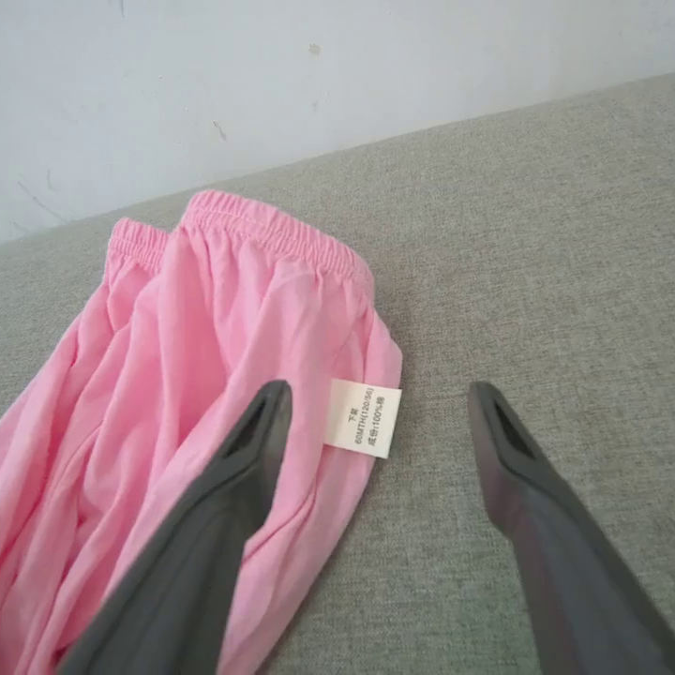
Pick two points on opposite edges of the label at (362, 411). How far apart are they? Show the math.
Real size ≈ 2.3 cm
Opposite edges: (356, 451), (367, 385)
Size in pixels = √((367 − 356)² + (451 − 385)²) = 67 px
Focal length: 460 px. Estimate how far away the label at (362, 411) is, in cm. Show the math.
Depth = focal length × real size ÷ size in pixels = 460 × 2.3 ÷ 67 = 15.8 cm
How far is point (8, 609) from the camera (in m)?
0.141
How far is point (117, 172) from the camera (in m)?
0.523
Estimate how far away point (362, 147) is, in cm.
34.8
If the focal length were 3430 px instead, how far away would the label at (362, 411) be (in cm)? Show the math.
Depth = focal length × real size ÷ size in pixels = 3430 × 2.3 ÷ 67 = 117.7 cm
